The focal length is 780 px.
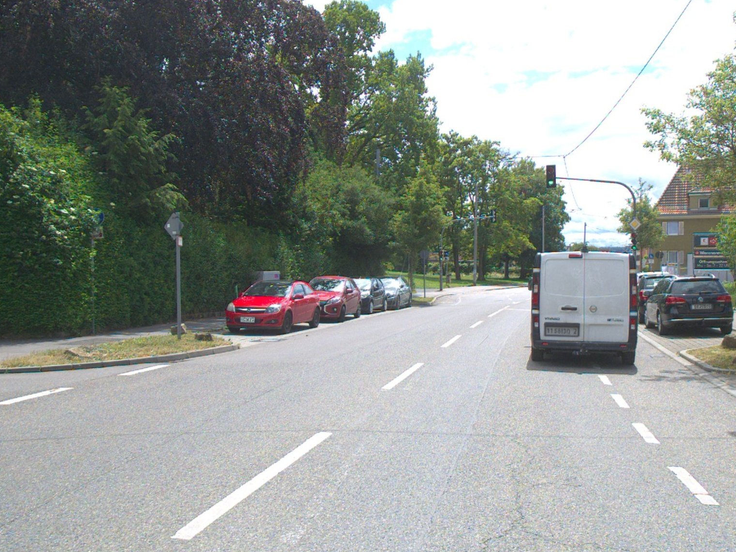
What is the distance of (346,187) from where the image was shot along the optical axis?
4144 centimetres

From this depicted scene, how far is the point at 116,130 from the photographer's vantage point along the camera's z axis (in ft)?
72.0

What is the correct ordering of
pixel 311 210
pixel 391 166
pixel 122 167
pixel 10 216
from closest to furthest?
pixel 10 216 → pixel 122 167 → pixel 311 210 → pixel 391 166

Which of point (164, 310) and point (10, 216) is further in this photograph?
point (164, 310)

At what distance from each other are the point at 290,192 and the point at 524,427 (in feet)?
94.6

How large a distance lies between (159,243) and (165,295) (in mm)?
1486

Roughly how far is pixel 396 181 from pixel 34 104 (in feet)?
105

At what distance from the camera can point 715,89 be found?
14233 millimetres

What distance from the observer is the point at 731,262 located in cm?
3635

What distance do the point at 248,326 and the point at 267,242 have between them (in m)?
11.9

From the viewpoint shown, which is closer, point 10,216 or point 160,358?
point 160,358

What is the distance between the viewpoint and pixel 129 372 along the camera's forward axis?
13.6 metres

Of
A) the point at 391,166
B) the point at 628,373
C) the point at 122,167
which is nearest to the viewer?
the point at 628,373

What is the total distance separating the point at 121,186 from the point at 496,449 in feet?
58.0

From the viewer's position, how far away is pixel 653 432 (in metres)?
7.78

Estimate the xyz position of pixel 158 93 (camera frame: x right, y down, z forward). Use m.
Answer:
(-6.25, -5.21, 23.63)

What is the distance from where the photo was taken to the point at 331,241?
128 feet

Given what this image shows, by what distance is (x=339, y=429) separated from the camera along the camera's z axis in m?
7.66

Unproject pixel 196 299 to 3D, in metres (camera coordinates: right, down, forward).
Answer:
(-5.58, 0.74, 25.74)

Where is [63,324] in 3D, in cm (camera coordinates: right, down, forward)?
(-724, 110, 1892)

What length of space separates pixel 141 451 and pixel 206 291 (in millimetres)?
19802

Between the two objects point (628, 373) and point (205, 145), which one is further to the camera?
point (205, 145)

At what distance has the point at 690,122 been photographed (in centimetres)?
1471
